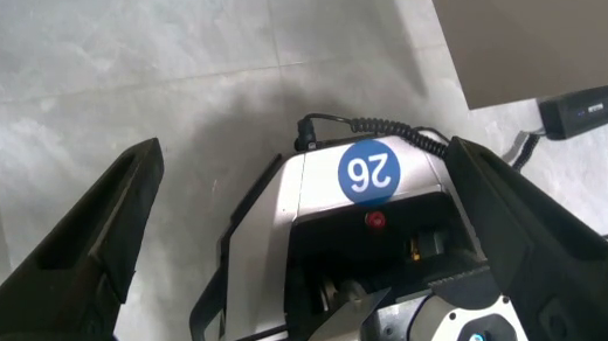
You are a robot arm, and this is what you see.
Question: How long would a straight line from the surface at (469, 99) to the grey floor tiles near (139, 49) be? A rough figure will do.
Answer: It comes to 66 cm.

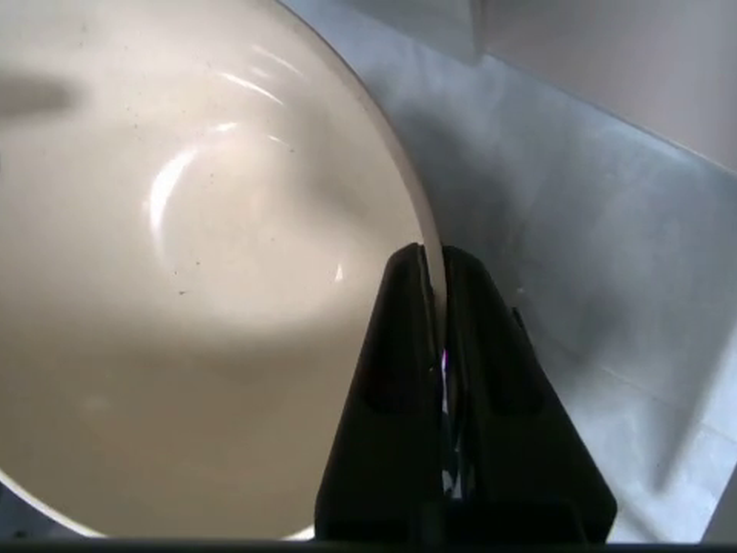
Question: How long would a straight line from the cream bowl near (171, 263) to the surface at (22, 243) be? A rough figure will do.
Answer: It comes to 4 cm.

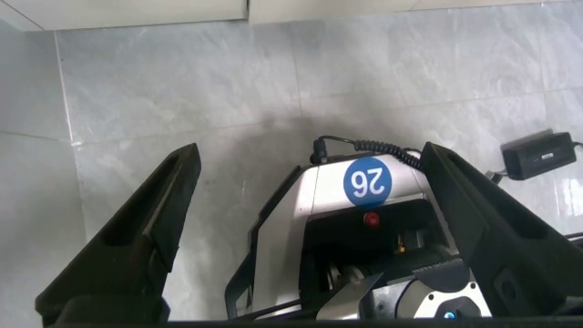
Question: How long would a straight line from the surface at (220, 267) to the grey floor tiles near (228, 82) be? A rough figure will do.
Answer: It comes to 48 cm.

